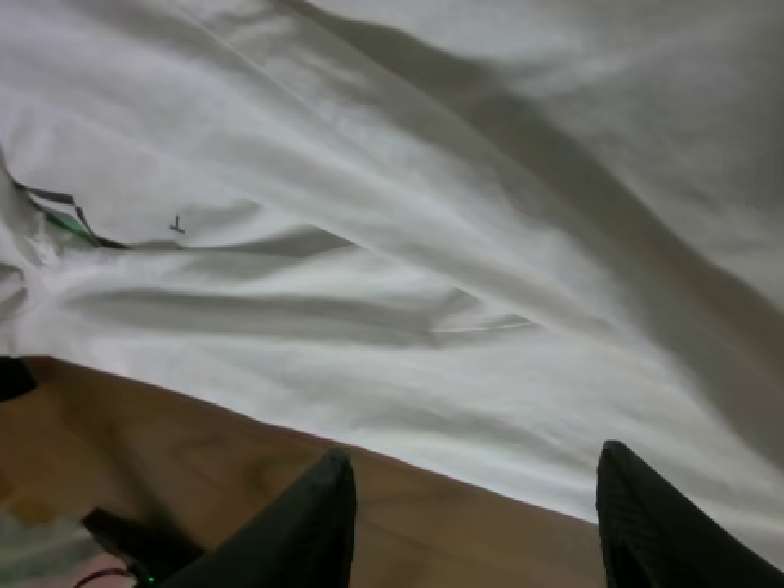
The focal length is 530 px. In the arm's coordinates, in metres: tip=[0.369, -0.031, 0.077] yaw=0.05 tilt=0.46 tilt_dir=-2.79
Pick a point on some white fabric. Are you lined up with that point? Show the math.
White fabric: at (572, 222)
Where the gripper would land: (599, 264)
Error right in the image ≈ -0.010 m
Error up in the image ≈ 0.013 m
Image right, in the arm's axes = (cos(yaw), sin(yaw)) = (cos(0.05), sin(0.05)) = (0.999, 0.050)
Image up, in the arm's axes = (-sin(yaw), cos(yaw)) = (-0.050, 0.999)
Move = error right × image right + error up × image up = -0.010 × (0.999, 0.050) + 0.013 × (-0.050, 0.999) = (-0.011, 0.012) m
New position = tip + move = (0.369, -0.031) + (-0.011, 0.012) = (0.358, -0.019) m
Length of the move = √((-0.011)² + 0.012²) = 0.016 m
Lined up (within 0.02 m)? 0.016 < 0.02, so yes
